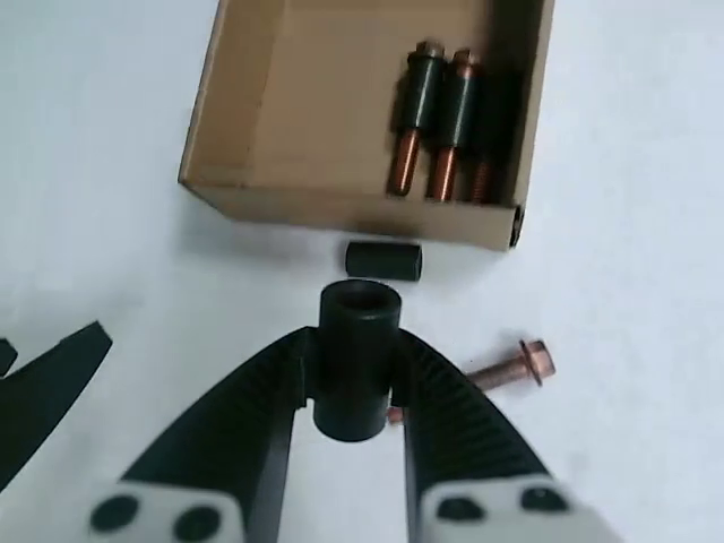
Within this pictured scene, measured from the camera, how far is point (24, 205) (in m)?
0.289

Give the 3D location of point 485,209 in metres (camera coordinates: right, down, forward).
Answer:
(0.044, -0.024, 0.198)

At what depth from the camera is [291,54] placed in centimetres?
28.8

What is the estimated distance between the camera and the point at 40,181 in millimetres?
290

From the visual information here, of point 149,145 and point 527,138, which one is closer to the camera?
point 527,138

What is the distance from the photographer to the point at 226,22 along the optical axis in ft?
0.832

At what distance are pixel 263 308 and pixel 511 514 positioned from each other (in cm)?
19.1

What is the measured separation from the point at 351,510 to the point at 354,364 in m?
0.127

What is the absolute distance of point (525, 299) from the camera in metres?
0.227

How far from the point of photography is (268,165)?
0.902 feet

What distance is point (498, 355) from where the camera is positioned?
8.87 inches

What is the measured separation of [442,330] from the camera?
23.1cm

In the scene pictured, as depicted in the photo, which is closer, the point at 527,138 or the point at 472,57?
the point at 527,138

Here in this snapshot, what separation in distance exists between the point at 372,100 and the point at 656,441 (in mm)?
207

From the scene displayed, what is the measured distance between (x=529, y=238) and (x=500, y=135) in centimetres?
5.1

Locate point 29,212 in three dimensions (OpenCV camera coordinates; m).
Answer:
(-0.192, -0.034, 0.287)

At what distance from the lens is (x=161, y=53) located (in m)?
0.292

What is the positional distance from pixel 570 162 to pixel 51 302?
273mm

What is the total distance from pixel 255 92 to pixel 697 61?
21.8 cm

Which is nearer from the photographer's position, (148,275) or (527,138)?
(527,138)

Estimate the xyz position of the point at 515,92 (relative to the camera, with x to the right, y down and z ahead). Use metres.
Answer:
(0.067, -0.084, 0.241)
